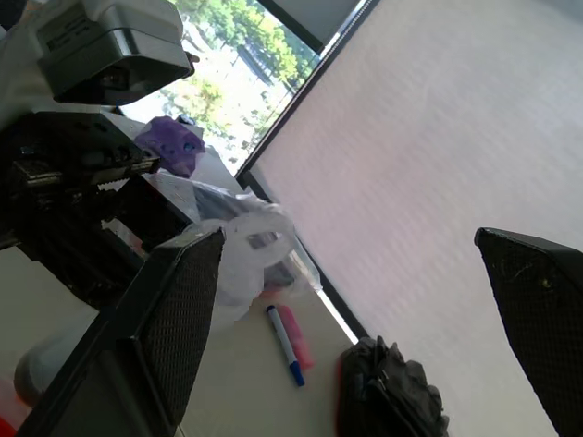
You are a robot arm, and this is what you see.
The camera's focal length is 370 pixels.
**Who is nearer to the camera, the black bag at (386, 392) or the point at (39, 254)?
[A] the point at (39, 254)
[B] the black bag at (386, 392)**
[A] the point at (39, 254)

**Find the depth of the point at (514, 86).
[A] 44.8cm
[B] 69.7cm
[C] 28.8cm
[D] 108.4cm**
[B] 69.7cm

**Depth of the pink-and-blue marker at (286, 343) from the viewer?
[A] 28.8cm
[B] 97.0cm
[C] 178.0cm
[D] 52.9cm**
[D] 52.9cm

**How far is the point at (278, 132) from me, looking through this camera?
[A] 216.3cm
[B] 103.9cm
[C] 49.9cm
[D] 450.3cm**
[B] 103.9cm

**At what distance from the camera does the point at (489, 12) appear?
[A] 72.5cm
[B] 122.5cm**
[A] 72.5cm

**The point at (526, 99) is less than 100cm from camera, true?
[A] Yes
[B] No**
[A] Yes

